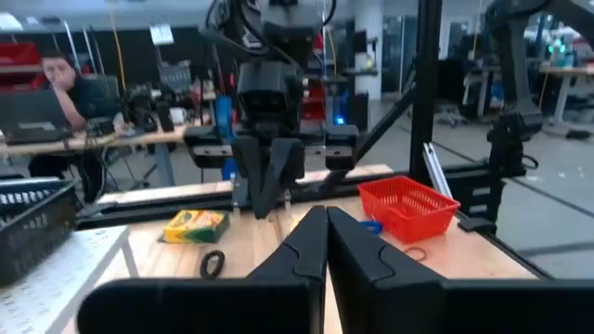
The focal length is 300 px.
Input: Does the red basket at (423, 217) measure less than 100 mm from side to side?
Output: no
